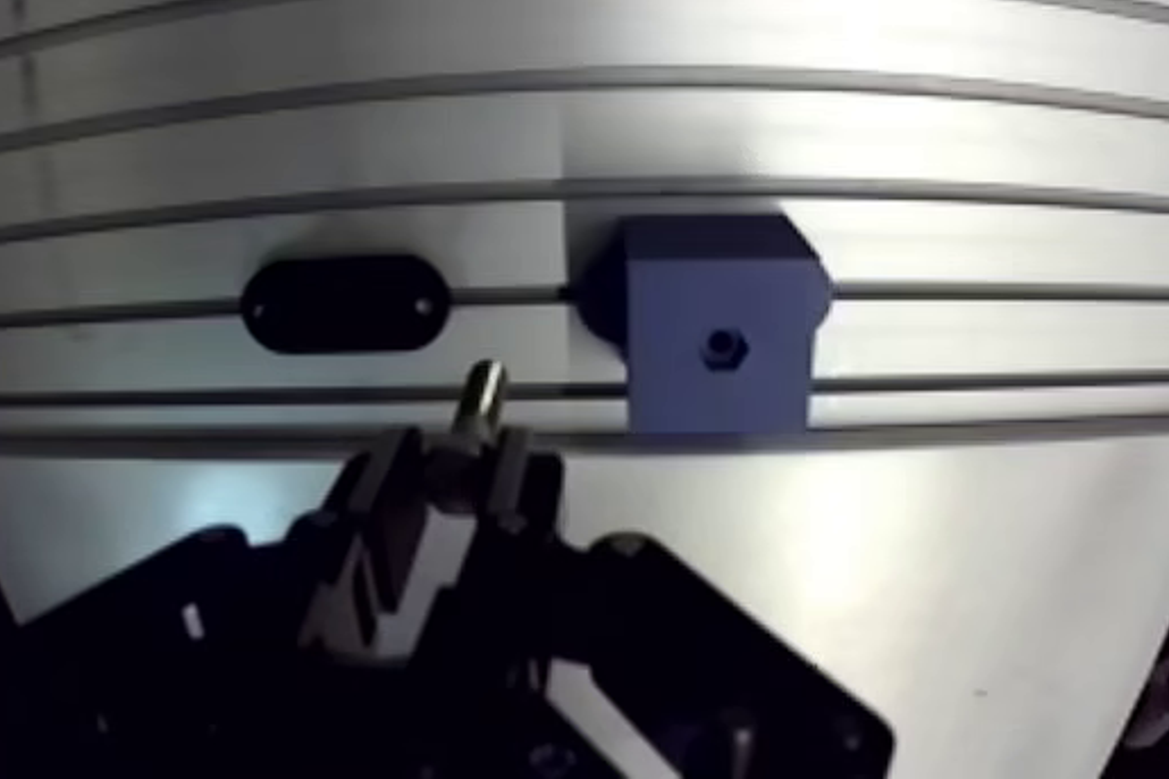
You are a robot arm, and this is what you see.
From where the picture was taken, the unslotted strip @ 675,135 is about 37 centimeters away.
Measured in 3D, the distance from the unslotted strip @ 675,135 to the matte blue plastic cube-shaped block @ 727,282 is 8 centimeters.
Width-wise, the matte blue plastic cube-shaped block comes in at 7 centimeters.
